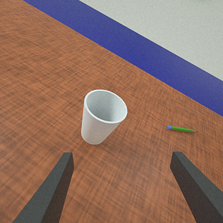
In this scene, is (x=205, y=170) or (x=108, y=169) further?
(x=205, y=170)

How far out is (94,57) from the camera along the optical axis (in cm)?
47.0

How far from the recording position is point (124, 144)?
0.285 m

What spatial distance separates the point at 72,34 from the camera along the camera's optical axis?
1.741 ft

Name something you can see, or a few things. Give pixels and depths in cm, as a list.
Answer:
- pencil (180, 129): 36.5 cm
- cup (103, 111): 26.6 cm

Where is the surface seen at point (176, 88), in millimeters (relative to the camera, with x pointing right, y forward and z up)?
(1233, 2650, 429)

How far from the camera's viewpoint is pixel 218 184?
30.1cm

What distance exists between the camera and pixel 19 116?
0.247 m

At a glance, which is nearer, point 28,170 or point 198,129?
point 28,170

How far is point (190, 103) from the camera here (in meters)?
0.491

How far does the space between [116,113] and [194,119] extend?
31.2 cm

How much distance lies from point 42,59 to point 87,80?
13.1 centimetres

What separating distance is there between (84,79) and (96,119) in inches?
8.42

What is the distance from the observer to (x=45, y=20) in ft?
1.729

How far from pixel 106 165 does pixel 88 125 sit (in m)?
0.082

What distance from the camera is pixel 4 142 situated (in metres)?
0.213

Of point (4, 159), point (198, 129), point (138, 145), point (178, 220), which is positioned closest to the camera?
point (4, 159)

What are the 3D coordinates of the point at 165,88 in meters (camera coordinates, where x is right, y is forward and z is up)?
(0.192, 0.498, 0.081)
